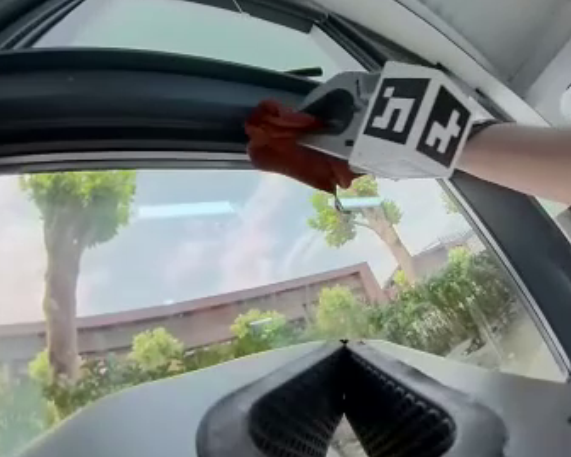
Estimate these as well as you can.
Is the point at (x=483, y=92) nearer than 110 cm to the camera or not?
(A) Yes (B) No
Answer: B
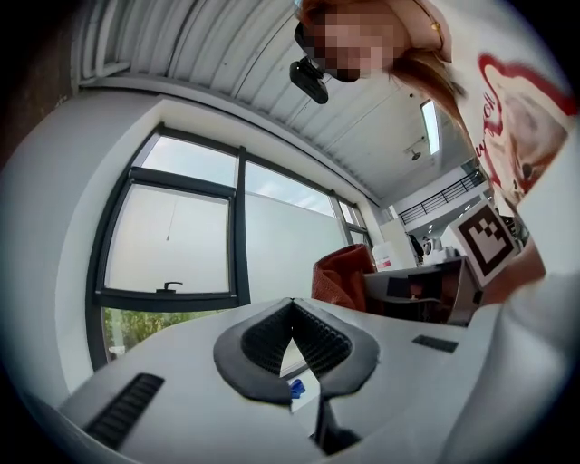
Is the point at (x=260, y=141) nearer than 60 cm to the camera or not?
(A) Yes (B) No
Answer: B
